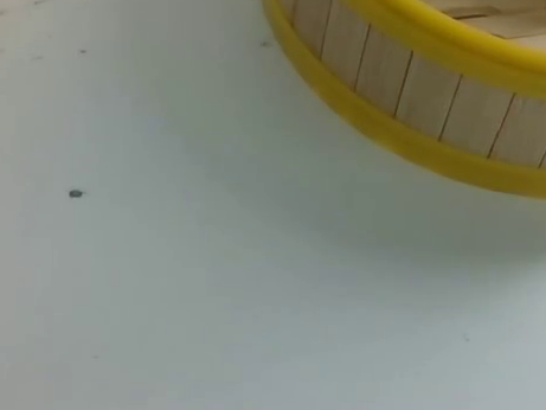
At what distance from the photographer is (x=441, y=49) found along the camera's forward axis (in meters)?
0.341

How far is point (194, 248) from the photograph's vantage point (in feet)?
1.172

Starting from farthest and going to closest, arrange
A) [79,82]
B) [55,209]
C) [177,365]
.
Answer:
[79,82], [55,209], [177,365]

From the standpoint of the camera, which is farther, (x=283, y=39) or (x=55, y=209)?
(x=283, y=39)

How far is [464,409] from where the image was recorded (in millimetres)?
334

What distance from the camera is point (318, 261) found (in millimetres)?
359

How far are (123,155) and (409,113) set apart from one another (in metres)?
0.099

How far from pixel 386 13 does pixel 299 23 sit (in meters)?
0.055

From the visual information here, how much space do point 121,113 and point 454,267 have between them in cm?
12.9

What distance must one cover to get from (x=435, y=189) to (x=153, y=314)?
11.1cm

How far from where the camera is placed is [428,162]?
384mm

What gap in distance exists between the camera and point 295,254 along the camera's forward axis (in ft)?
1.181

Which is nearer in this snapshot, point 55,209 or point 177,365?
point 177,365

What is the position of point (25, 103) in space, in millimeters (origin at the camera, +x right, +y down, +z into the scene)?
(-85, -35, 383)

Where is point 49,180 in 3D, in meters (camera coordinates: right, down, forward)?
(-0.073, -0.008, 0.366)

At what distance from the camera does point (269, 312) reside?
1.138 ft

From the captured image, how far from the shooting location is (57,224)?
357 mm

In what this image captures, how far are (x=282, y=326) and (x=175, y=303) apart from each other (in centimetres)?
3.4

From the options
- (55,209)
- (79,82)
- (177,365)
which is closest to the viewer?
(177,365)

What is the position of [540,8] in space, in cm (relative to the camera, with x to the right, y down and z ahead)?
(10.1, -7.4, 39.4)

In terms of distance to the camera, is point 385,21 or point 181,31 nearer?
point 385,21

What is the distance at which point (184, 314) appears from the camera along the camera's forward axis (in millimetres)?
343

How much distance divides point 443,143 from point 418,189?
1.9 centimetres
